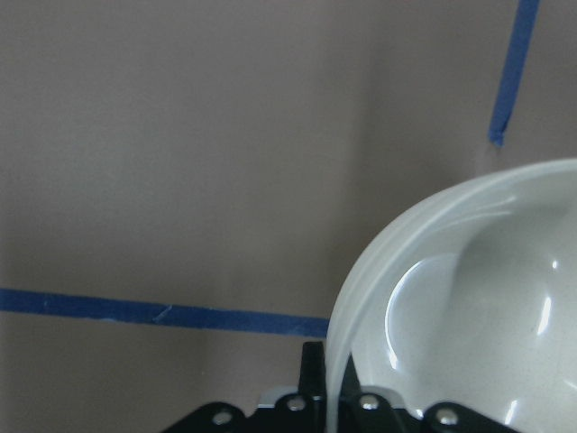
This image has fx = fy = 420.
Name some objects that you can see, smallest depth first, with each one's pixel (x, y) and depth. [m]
1. blue tape strip: [526, 13], 0.192 m
2. blue tape strip: [12, 300], 0.193 m

